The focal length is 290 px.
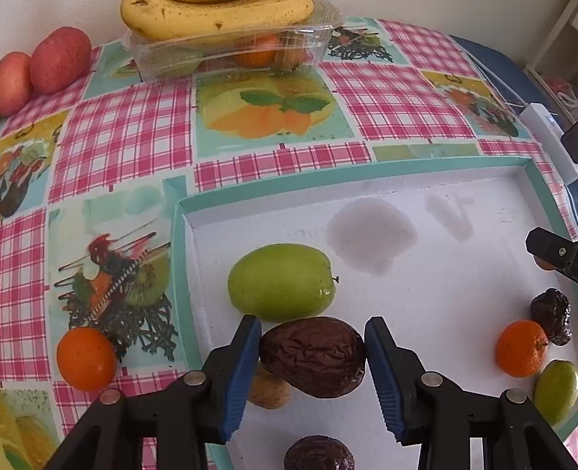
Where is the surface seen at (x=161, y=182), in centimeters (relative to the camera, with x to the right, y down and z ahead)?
(-8.5, -3.5, 18.0)

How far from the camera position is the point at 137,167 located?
0.597 feet

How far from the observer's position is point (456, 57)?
31.1 cm

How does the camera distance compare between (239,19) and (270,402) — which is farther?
(239,19)

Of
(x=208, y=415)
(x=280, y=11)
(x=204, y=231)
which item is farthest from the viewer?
(x=280, y=11)

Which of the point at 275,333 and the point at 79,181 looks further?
the point at 79,181

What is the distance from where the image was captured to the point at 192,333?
0.129 metres

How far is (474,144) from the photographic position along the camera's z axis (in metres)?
0.222

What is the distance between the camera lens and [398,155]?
0.672 ft

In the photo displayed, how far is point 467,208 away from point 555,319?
11.1cm

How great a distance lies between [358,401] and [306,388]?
0.053 m

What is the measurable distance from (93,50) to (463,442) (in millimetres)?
459

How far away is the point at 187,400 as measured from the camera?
0.068m

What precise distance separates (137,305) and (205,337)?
4.8 cm

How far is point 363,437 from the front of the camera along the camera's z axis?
0.129m

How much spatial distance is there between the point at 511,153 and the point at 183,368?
33.5cm

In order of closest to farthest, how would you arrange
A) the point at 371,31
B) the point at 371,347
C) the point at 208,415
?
the point at 208,415 → the point at 371,347 → the point at 371,31

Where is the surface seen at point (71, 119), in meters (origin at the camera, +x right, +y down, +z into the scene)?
(-0.204, -0.108, 0.202)

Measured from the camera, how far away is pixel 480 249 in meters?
0.182

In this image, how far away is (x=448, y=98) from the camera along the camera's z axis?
25.3 cm

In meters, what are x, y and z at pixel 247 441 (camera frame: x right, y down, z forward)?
(-0.023, 0.107, 0.125)

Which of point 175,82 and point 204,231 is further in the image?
point 175,82

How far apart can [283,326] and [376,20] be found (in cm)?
41.1
